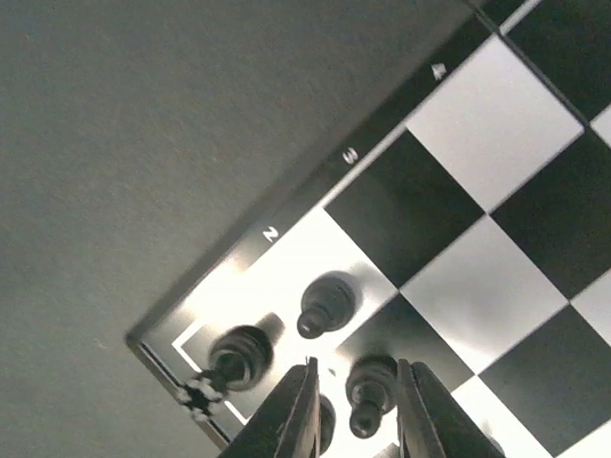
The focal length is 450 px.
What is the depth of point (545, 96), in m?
0.111
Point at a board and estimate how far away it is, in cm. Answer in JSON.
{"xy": [513, 217], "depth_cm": 11.6}
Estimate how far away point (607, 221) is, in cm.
11.2
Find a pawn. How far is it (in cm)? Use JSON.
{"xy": [328, 300], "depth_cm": 11.7}
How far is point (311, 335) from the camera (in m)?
0.107
